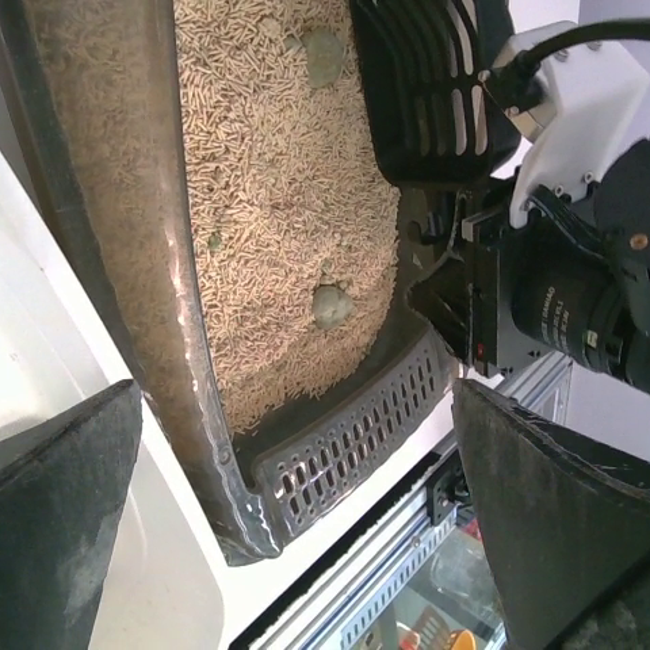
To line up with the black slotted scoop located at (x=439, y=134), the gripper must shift right.
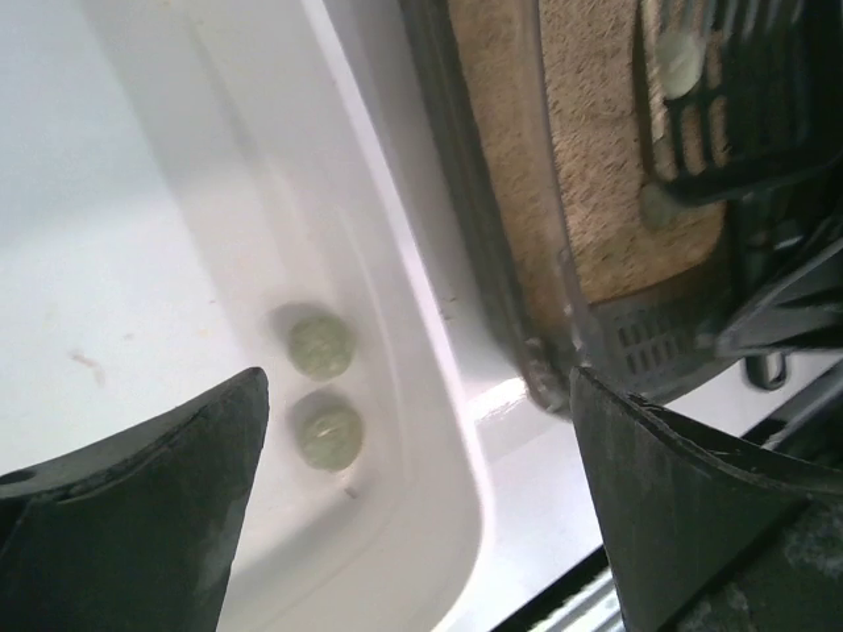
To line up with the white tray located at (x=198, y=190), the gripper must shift left.
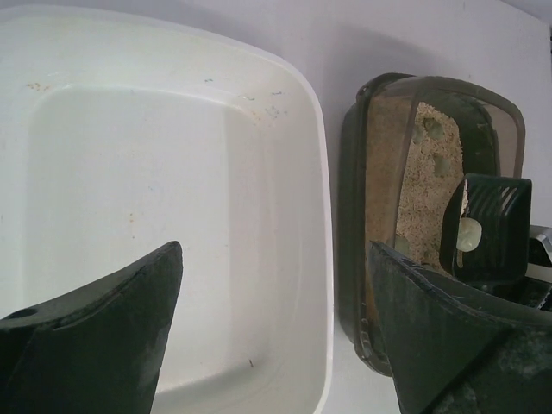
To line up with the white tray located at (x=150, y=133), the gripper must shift left.
